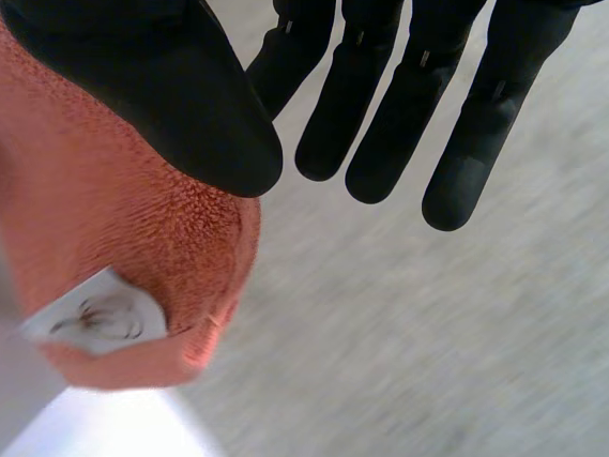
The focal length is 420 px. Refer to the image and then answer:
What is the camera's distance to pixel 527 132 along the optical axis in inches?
19.80

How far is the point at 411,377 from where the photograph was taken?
514 mm

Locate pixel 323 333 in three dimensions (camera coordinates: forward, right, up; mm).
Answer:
(526, 24, -129)

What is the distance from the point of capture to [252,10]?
0.555 meters

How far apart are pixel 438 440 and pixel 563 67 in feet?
1.575

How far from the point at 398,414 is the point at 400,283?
161 millimetres

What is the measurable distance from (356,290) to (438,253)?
4.30 inches

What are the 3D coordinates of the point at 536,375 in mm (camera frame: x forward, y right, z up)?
(503, 280, -177)

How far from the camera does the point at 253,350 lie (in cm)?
53.4

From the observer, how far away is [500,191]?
50.4 cm

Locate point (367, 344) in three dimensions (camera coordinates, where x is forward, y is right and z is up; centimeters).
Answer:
(51.9, 7.8, -14.1)

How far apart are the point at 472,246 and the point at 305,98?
0.277 meters

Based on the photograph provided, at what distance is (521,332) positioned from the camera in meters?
0.504

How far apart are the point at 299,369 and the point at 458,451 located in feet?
0.713

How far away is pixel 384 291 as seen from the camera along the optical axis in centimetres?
51.7

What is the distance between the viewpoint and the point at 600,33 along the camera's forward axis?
0.495 m

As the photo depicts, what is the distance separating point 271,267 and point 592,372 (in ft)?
1.338

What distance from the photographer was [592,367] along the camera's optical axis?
49.8 centimetres
